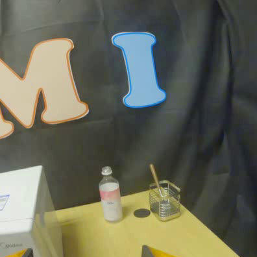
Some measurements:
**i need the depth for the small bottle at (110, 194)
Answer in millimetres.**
About 561 mm.

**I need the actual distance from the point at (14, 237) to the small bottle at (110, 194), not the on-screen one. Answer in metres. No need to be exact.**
Straight line: 0.36 m.

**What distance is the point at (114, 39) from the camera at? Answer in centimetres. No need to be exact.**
Estimated at 63 cm.

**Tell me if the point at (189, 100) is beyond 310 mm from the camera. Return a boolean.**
True

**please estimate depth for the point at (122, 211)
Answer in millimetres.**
That's 594 mm.

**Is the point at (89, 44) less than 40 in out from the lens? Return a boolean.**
True

